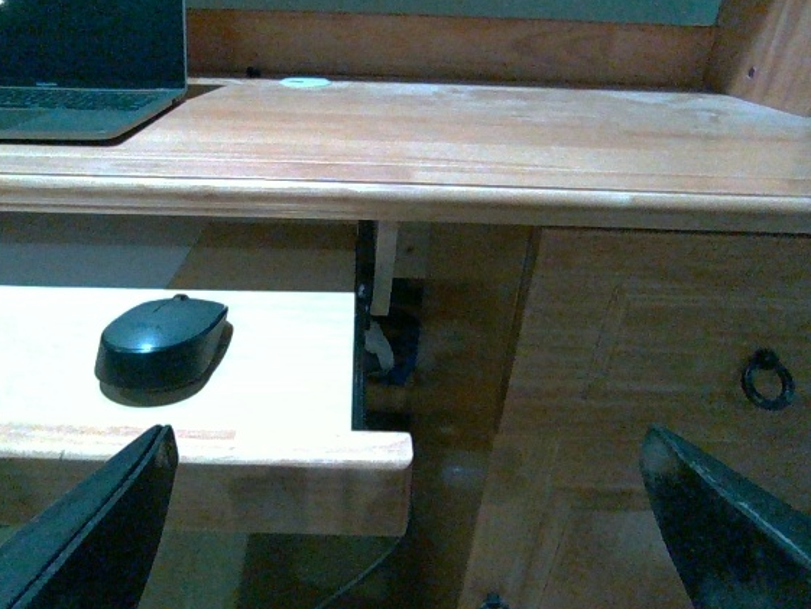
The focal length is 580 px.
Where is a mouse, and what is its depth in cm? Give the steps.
Pixel: (164, 343)
Edges: (100, 343), (219, 343)
Apparent size = 219 − 100 = 119 px
Physical size ≈ 6.1 cm
Depth = focal length × physical size ÷ apparent size = 580 × 6.1 ÷ 119 = 29.7 cm
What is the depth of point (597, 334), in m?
0.429
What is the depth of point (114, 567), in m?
0.080
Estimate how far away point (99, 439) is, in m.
0.230
